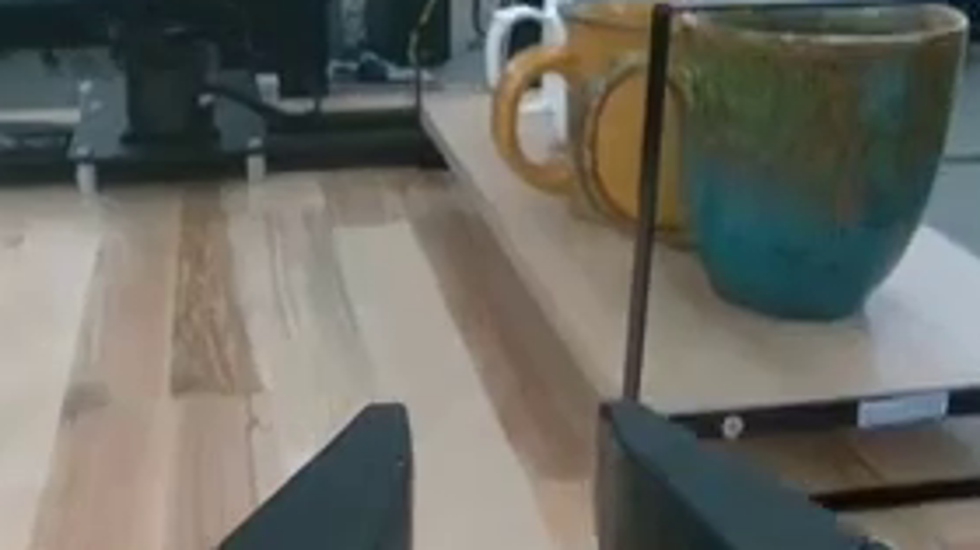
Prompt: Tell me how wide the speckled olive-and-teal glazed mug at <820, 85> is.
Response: That'd be about 3.6 inches.

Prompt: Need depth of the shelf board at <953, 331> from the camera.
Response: Depth: 17.2 inches.

